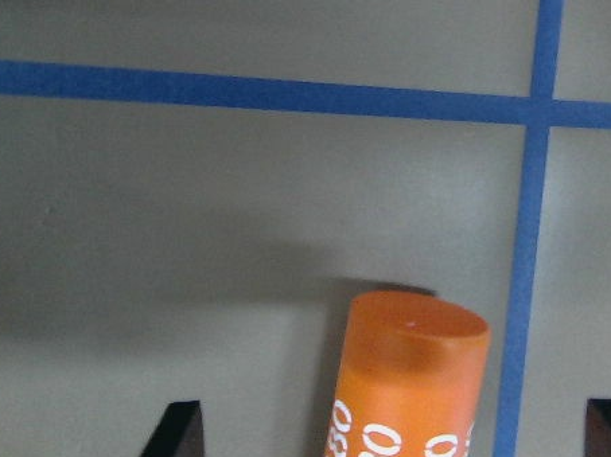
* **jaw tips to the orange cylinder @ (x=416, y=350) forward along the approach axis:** 2.7 centimetres.
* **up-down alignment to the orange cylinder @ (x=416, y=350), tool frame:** Up 0.5 centimetres.
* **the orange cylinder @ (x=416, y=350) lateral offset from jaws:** Right 0.8 centimetres.
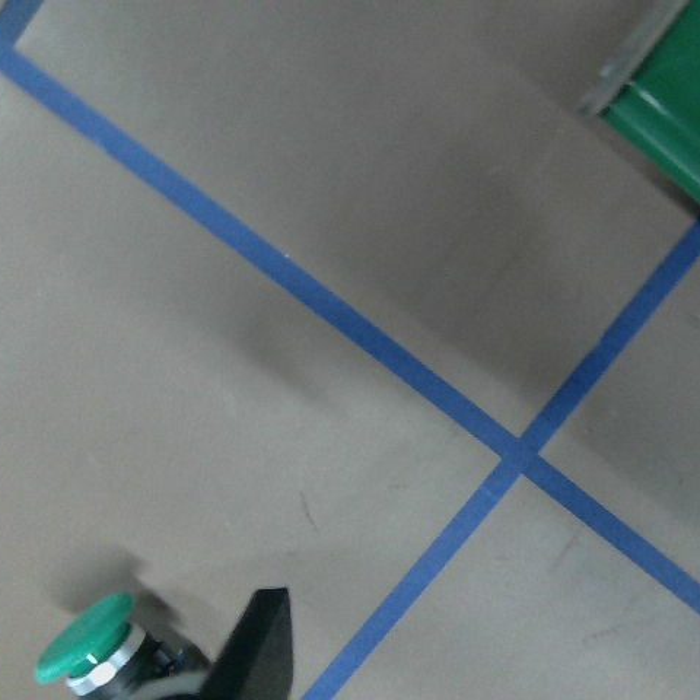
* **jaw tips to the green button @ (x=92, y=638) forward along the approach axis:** 6.6 centimetres.
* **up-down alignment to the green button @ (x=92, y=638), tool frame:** Down 4.7 centimetres.
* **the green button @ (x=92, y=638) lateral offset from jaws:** Left 13.5 centimetres.
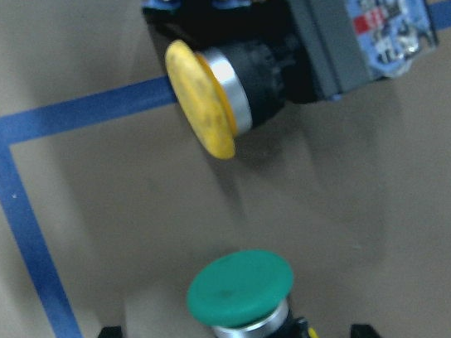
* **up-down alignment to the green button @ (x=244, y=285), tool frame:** Up 3.0 centimetres.
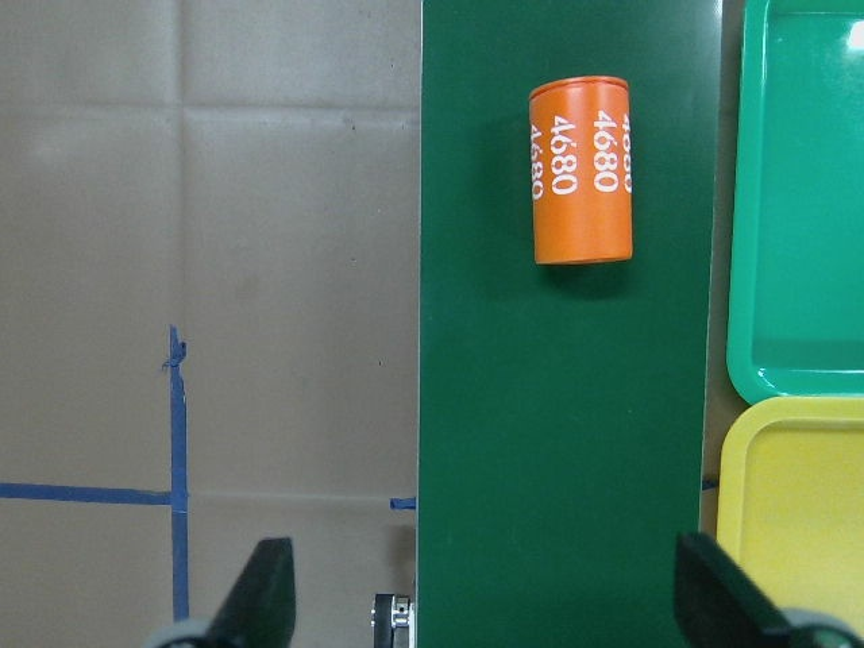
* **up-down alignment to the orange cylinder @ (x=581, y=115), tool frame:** Up 14.2 centimetres.
